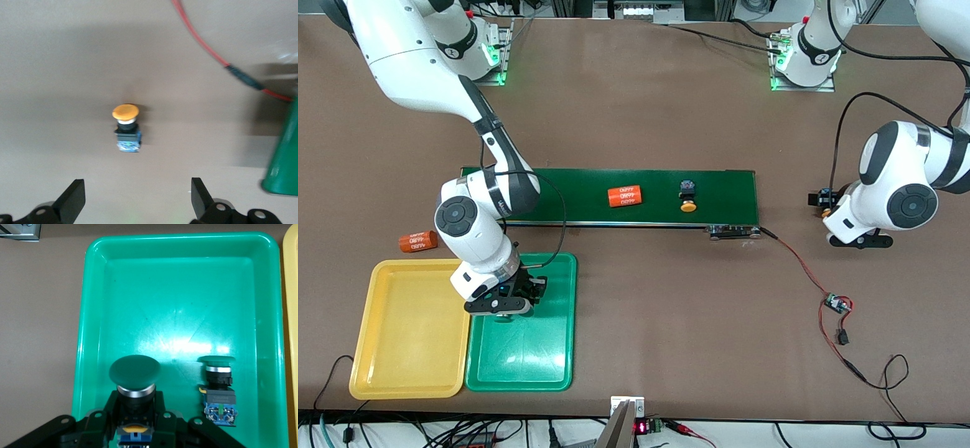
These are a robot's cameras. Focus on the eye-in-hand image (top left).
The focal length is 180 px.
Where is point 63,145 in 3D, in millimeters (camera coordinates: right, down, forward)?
(-173, 63, 357)

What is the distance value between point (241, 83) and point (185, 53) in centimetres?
9.0

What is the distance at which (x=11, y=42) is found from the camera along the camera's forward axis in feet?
0.86

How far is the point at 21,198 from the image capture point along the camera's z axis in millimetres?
476

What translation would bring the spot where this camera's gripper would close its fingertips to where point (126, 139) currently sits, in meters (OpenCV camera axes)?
(-0.029, -0.021, 0.127)

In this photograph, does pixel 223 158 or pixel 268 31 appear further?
pixel 223 158

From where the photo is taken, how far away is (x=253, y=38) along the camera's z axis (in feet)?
0.73

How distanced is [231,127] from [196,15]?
17.6cm

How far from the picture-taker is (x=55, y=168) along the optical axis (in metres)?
0.40

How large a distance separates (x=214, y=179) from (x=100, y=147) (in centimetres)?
23.2

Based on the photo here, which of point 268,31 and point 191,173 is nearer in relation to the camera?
point 268,31

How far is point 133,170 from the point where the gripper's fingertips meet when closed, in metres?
0.21

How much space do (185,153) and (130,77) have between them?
0.17 metres

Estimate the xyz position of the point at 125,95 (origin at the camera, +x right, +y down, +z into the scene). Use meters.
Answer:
(-0.039, -0.029, 0.285)

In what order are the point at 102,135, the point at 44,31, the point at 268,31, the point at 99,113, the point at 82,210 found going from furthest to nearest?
the point at 82,210 → the point at 102,135 → the point at 99,113 → the point at 44,31 → the point at 268,31

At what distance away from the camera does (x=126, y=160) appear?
1.176ft

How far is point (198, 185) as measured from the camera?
133 mm

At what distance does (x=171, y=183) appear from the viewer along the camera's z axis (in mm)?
376

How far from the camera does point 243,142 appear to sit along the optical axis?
301 millimetres

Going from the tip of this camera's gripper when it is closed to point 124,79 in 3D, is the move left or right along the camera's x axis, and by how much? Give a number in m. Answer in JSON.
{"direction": "left", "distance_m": 0.029}

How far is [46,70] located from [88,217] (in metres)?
0.41

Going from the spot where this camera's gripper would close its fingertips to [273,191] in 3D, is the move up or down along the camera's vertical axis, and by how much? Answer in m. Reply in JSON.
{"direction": "down", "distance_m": 0.048}

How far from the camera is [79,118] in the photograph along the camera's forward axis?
0.32 m

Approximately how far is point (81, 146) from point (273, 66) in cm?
34.2

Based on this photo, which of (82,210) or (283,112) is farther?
(82,210)

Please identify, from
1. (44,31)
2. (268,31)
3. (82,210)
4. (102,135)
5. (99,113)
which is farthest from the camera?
(82,210)

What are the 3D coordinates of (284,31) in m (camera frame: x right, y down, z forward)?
(0.161, -0.098, 0.214)
